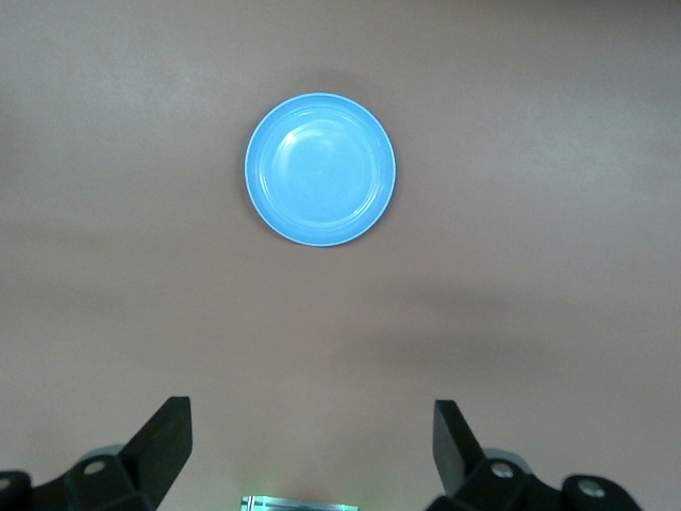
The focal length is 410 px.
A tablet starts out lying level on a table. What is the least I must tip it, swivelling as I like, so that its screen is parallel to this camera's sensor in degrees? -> around 12 degrees
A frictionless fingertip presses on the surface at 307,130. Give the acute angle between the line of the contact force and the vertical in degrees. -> around 2 degrees
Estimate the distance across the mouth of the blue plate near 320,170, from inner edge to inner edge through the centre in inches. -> around 7.2 in
